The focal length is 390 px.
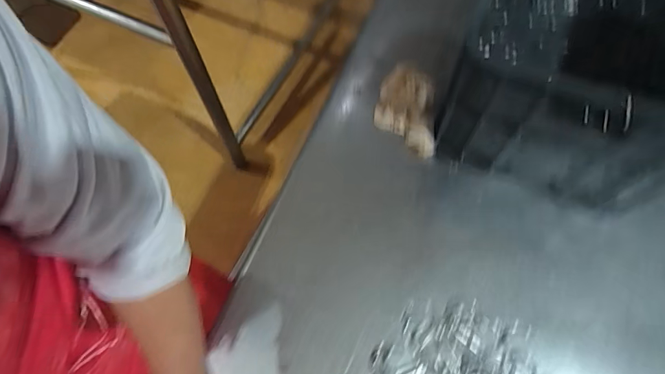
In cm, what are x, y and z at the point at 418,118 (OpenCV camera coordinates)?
(16.1, -12.7, 73.2)

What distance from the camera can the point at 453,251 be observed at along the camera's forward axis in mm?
624

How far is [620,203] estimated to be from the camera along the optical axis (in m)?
0.619

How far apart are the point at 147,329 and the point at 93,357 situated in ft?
0.209

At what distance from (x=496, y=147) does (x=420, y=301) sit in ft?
0.887

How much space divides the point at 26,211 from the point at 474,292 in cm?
55.7

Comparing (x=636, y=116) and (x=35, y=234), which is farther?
(x=636, y=116)

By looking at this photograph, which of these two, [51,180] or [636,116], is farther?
[636,116]

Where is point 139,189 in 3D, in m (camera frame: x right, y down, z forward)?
(-0.162, 0.002, 0.329)

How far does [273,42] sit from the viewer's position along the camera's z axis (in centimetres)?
175.0

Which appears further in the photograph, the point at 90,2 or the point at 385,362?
the point at 90,2

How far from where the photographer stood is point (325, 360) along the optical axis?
0.579 metres

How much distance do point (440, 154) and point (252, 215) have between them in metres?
0.821

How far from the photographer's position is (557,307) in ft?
2.004

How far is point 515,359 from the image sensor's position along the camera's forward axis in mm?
567

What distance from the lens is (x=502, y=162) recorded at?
649mm

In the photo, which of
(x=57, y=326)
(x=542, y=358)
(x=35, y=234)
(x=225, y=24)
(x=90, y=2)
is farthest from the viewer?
(x=225, y=24)

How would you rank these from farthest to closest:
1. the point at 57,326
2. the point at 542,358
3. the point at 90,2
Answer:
the point at 90,2, the point at 542,358, the point at 57,326

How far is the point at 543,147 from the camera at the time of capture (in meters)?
0.585

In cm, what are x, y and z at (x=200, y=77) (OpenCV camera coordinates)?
(-35.6, -29.5, 105.7)

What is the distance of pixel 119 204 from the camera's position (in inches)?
12.23

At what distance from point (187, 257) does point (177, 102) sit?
1421mm

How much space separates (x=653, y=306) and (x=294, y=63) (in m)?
1.481
